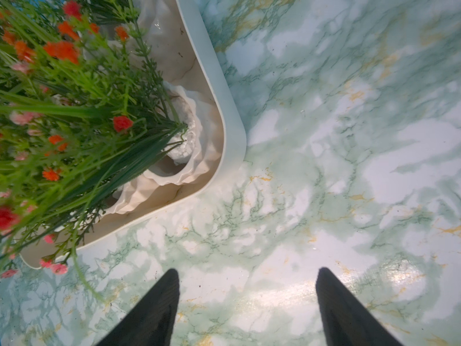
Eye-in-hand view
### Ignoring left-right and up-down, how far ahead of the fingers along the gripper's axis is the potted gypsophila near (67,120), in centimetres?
That'd be 4.8 centimetres.

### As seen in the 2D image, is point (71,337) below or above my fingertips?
Point (71,337) appears below the fingertips in the 2D image.

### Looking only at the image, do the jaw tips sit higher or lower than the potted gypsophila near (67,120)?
The jaw tips are lower in the image.

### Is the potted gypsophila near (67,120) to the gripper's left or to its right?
It's left for the potted gypsophila near (67,120).

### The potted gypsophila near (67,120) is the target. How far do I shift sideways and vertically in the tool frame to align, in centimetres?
Move 10.2 centimetres to the left and 6.2 centimetres up.

